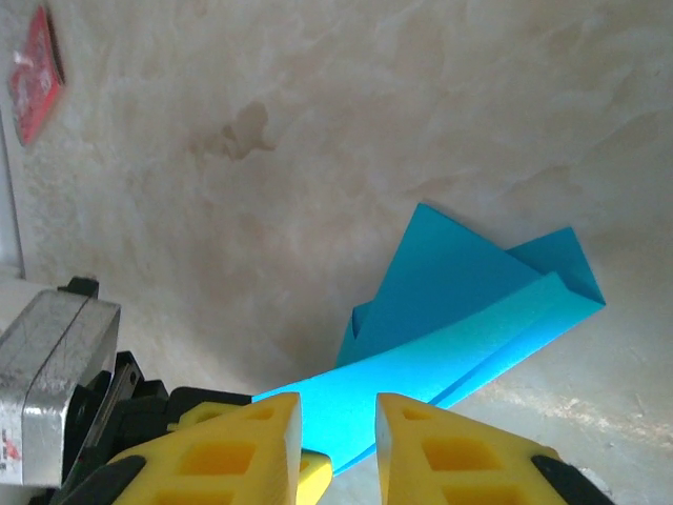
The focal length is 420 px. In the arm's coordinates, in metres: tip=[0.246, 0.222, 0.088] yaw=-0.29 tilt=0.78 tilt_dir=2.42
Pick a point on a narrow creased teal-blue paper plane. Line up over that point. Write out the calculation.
Narrow creased teal-blue paper plane: pixel (464, 307)
Spot straight below the gripper: (453, 345)
Offset right in the image ≈ -0.005 m (measured parallel to the ground, though from here the point appears right of the landing spot)
Offset up in the image ≈ 0.009 m
Image right, in the arm's axes = (cos(yaw), sin(yaw)) = (cos(-0.29), sin(-0.29)) = (0.958, -0.286)
Image up, in the arm's axes = (-sin(yaw), cos(yaw)) = (0.286, 0.958)
Move = offset right · image right + offset up · image up = -0.005 · (0.958, -0.286) + 0.009 · (0.286, 0.958) = (-0.002, 0.010) m
Target = tip + move = (0.246, 0.222) + (-0.002, 0.010) = (0.244, 0.232) m
Distance to move = √((-0.002)² + 0.010²) = 0.010 m
Already lined up (within 0.02 m)? 0.010 < 0.02, so yes
